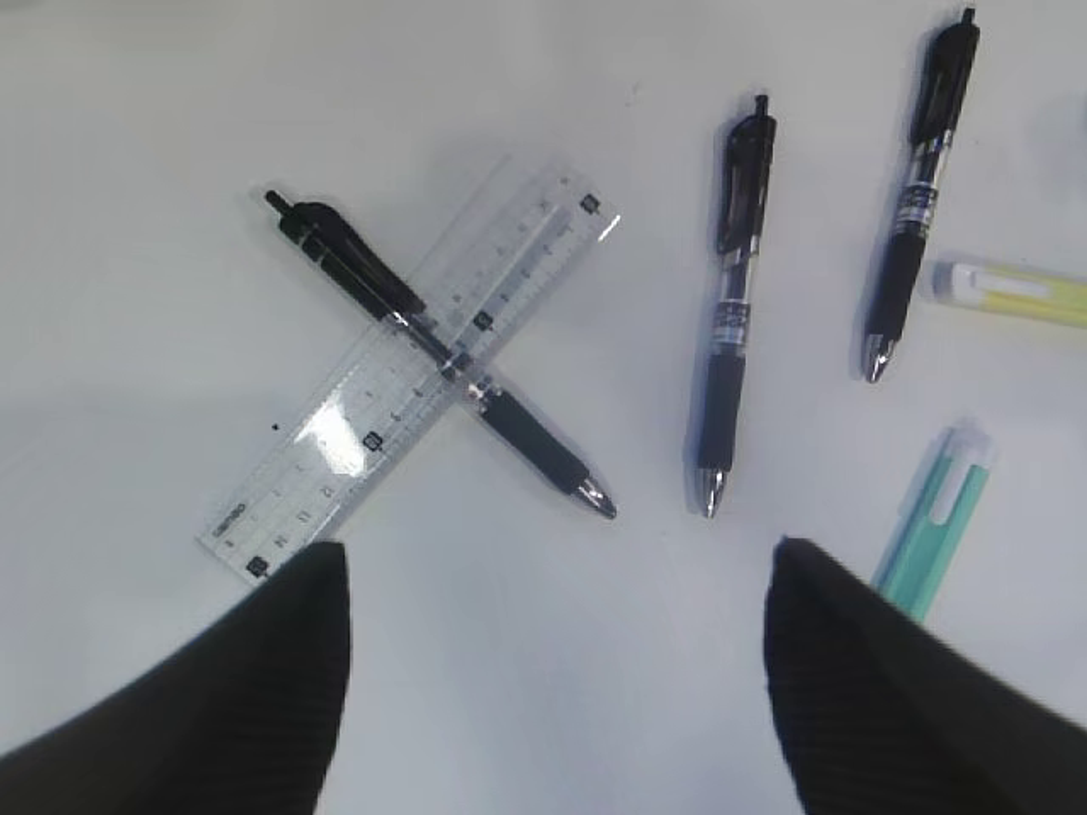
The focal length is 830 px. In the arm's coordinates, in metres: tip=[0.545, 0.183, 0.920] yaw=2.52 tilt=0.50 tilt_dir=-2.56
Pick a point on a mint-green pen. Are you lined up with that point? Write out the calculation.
Mint-green pen: pixel (911, 576)
Going straight down, the gripper lands at: (462, 524)
Error right in the picture ~ 0.151 m
Error up in the picture ~ -0.016 m
Picture right, in the arm's axes = (cos(yaw), sin(yaw)) = (cos(2.52), sin(2.52)) = (-0.813, 0.582)
Picture up, in the arm's axes = (-sin(yaw), cos(yaw)) = (-0.582, -0.813)
Move = error right * picture right + error up * picture up = 0.151 * (-0.813, 0.582) + (-0.016) * (-0.582, -0.813) = (-0.113, 0.101) m
Goal = tip + move = (0.545, 0.183) + (-0.113, 0.101) = (0.432, 0.284) m
Length of the move = sqrt((-0.113)**2 + 0.101**2) = 0.152 m
Lined up (within 0.02 m)? 0.152 >= 0.02, so no
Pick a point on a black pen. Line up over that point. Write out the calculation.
Black pen: pixel (953, 50)
Going straight down, the gripper lands at: (462, 524)
Error right in the picture ~ 0.175 m
Error up in the picture ~ 0.172 m
Picture right, in the arm's axes = (cos(yaw), sin(yaw)) = (cos(2.52), sin(2.52)) = (-0.813, 0.582)
Picture up, in the arm's axes = (-sin(yaw), cos(yaw)) = (-0.582, -0.813)
Move = error right * picture right + error up * picture up = 0.175 * (-0.813, 0.582) + 0.172 * (-0.582, -0.813) = (-0.242, -0.038) m
Goal = tip + move = (0.545, 0.183) + (-0.242, -0.038) = (0.303, 0.145) m
Length of the move = sqrt((-0.242)**2 + (-0.038)**2) = 0.245 m
Lined up before the move (within 0.02 m)? 0.245 >= 0.02, so no
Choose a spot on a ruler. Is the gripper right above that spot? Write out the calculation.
Ruler: pixel (530, 219)
Going straight down, the gripper lands at: (462, 524)
Error right in the picture ~ 0.018 m
Error up in the picture ~ 0.098 m
Picture right, in the arm's axes = (cos(yaw), sin(yaw)) = (cos(2.52), sin(2.52)) = (-0.813, 0.582)
Picture up, in the arm's axes = (-sin(yaw), cos(yaw)) = (-0.582, -0.813)
Move = error right * picture right + error up * picture up = 0.018 * (-0.813, 0.582) + 0.098 * (-0.582, -0.813) = (-0.072, -0.069) m
Goal = tip + move = (0.545, 0.183) + (-0.072, -0.069) = (0.473, 0.114) m
Length of the move = sqrt((-0.072)**2 + (-0.069)**2) = 0.100 m
Lined up (within 0.02 m)? 0.100 >= 0.02, so no
